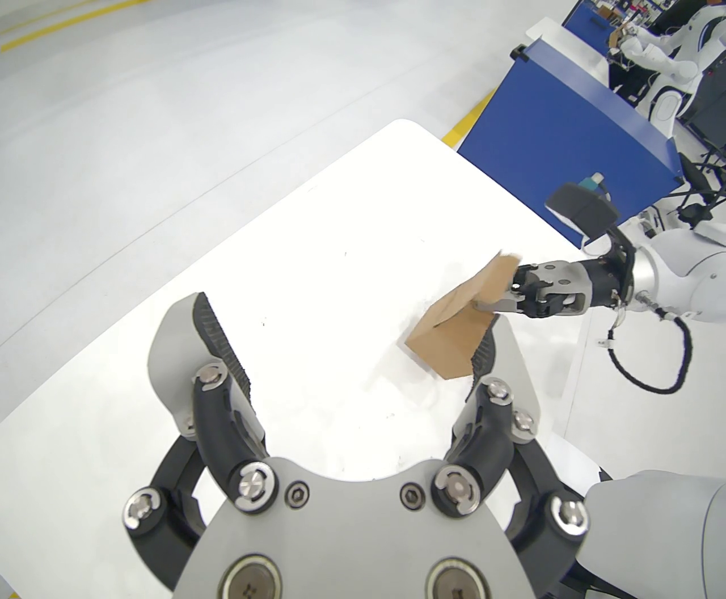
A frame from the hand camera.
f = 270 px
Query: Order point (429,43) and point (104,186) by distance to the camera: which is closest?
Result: point (104,186)
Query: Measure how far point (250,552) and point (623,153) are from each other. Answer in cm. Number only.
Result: 119.6
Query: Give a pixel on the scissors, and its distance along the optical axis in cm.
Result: Not found.
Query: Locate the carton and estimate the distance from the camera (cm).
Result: (460,330), 34.0cm
